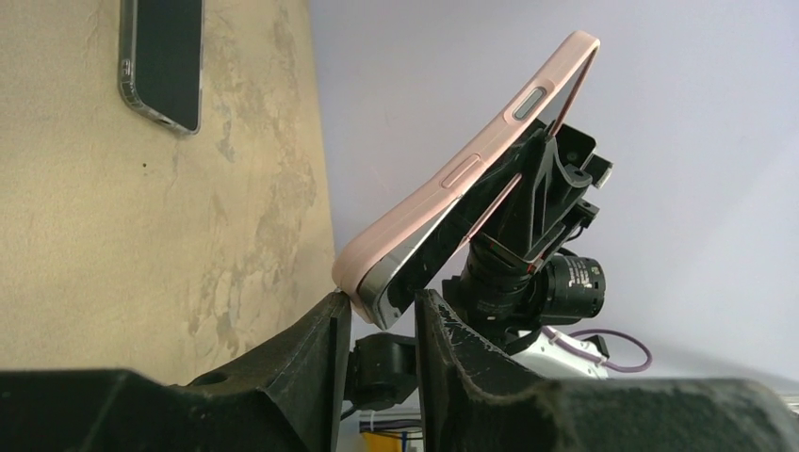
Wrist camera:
[request] From the wrist camera view, how far is the pink phone case at column 428, row 202 from the fingertips? [mm] Answer in JSON.
[reply] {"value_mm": 39}
